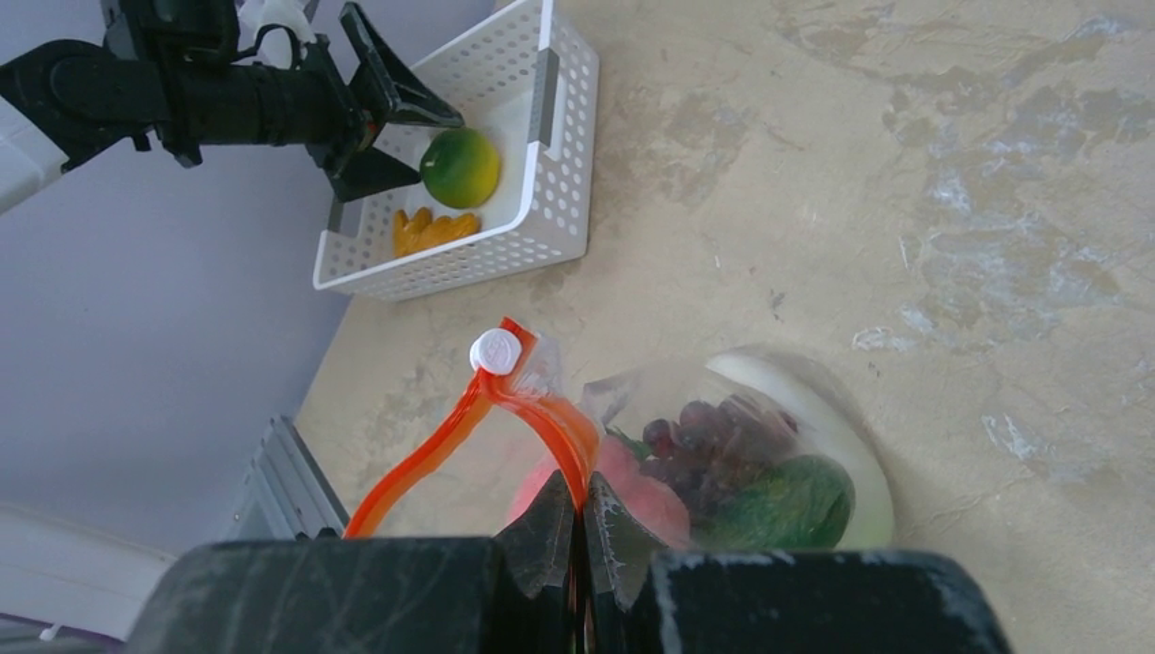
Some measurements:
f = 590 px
I'm about to grab the green fruit at pixel [459, 162]. How wide is it (cm)? Digits only.

7.3

Measure how far the green fruit at pixel [459, 162] and the white basket at pixel [511, 71] are from each other. Give it in cm. Digits only.

10.0

distance camera the white basket at pixel [511, 71]
Give it in cm. Digits only.

54.8

